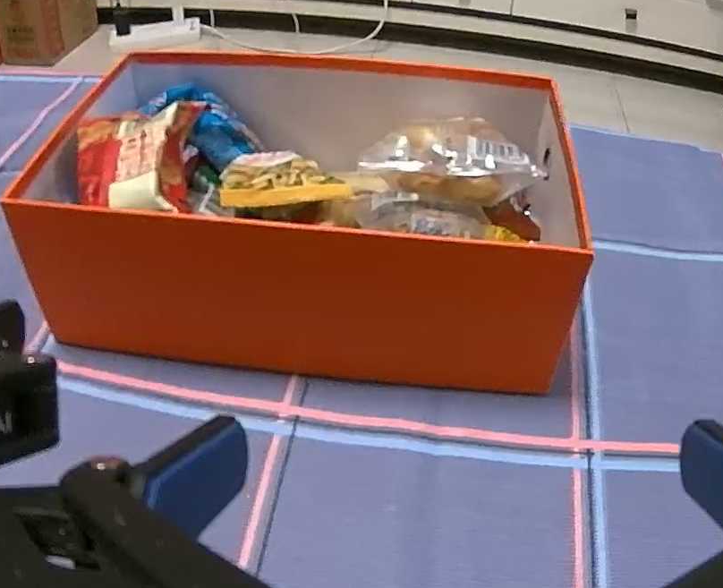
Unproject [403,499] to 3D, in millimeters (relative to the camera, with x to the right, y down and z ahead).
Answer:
(18, 97, 305)

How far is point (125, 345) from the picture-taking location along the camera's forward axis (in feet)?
1.174

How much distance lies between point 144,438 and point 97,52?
1495 millimetres

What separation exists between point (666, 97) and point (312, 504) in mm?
1496

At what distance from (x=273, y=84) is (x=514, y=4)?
1.236m

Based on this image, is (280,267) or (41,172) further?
(41,172)

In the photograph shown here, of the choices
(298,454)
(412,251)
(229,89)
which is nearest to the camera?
(412,251)

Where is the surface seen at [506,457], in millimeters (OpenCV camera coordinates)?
(71, 82, 321)

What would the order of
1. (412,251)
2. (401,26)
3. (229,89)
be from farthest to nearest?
(401,26)
(229,89)
(412,251)

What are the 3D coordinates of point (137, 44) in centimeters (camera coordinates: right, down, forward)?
(-58.5, -61.3, 154.1)

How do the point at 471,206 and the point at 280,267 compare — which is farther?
the point at 471,206

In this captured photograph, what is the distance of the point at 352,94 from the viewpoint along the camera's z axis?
41.7cm

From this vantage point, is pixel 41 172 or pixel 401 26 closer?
pixel 41 172

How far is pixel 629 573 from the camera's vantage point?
10.75 inches

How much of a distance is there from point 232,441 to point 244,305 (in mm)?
206

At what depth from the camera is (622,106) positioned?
1.403 meters

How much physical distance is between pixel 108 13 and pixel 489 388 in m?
1.719

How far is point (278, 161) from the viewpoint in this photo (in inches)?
14.41

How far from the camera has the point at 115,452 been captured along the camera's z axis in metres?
0.320

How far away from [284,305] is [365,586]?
134 mm

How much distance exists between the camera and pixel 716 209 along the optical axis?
472mm

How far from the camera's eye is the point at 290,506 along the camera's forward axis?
30.2cm

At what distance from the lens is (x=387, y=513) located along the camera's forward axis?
30.1cm
